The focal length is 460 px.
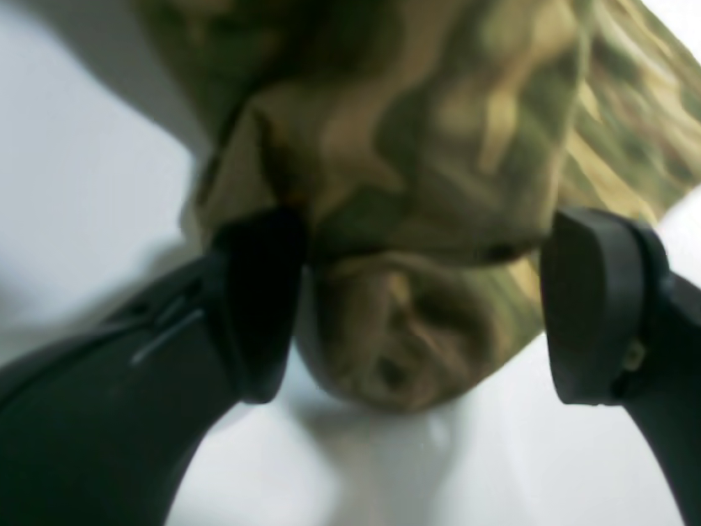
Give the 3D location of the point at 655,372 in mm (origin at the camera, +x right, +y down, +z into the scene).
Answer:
(52, 19, 70)

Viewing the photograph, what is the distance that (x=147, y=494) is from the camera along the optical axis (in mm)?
76

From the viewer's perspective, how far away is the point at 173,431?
0.079 meters

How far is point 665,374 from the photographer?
0.068 m

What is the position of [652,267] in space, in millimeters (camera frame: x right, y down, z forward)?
(50, 1, 69)

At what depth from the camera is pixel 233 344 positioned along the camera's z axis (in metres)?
0.086

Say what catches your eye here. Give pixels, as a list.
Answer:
- t-shirt [424,128]

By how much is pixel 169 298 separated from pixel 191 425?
0.072ft

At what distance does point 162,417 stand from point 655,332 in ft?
0.266

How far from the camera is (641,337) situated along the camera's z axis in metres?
0.071

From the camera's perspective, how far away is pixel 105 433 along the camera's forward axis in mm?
68

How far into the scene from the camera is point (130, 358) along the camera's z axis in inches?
2.79

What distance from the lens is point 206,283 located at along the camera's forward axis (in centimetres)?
8.3
